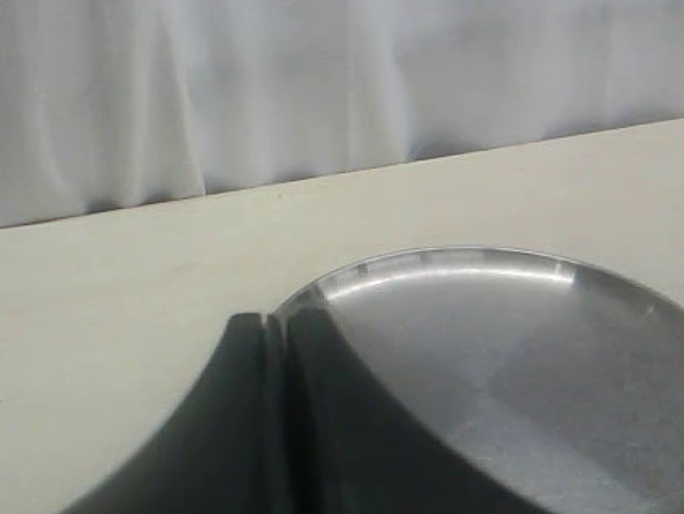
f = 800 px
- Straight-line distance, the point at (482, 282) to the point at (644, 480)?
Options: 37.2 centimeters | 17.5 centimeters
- 17.5 centimeters
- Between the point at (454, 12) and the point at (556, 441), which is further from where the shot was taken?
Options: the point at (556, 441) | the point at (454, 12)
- the point at (454, 12)
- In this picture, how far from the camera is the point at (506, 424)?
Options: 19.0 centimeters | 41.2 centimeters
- 41.2 centimeters
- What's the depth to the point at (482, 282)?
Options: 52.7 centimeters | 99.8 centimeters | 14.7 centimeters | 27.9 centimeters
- 52.7 centimeters
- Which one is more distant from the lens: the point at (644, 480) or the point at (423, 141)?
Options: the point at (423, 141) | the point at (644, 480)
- the point at (423, 141)
